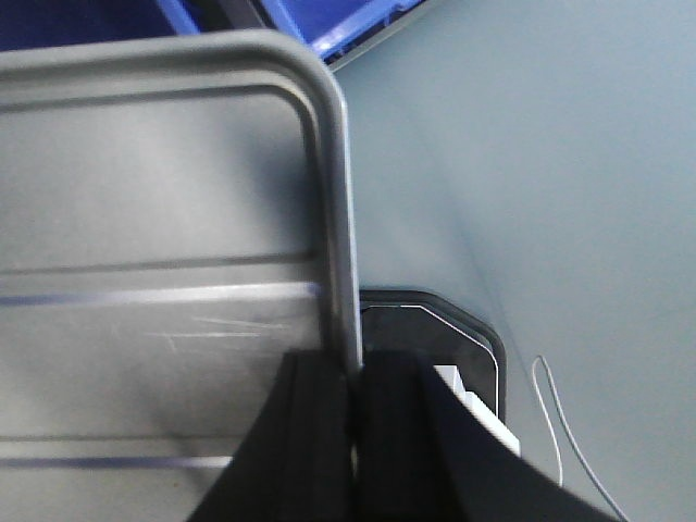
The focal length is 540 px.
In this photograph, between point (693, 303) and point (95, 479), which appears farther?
point (693, 303)

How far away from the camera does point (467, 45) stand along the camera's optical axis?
3.120ft

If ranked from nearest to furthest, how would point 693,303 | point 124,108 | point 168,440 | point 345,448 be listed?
point 345,448
point 124,108
point 168,440
point 693,303

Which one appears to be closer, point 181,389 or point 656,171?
point 181,389

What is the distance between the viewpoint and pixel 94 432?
0.143 metres

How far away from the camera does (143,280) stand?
124 millimetres

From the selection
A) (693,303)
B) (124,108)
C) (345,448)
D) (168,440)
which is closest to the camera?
(345,448)

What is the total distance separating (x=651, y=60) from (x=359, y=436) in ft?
3.481

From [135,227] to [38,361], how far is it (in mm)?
47

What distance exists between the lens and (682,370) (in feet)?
3.192

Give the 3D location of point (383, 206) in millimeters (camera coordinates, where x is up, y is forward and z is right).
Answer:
(72, 1034, 69)

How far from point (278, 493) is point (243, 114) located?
0.074 meters

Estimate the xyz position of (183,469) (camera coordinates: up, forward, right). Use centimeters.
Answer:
(-6.2, 15.0, -4.5)

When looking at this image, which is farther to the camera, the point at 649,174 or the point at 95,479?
the point at 649,174

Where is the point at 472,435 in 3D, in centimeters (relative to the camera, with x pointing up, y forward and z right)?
(-3.0, 8.5, 2.0)

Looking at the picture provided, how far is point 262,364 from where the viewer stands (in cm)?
13.2

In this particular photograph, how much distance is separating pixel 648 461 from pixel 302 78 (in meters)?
1.428

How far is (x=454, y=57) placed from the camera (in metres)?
0.958

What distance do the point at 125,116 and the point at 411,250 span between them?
0.964 m

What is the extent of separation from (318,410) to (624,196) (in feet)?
3.103

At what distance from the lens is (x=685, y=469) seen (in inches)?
41.43

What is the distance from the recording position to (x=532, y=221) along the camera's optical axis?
900 mm

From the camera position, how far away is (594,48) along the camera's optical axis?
0.941 meters
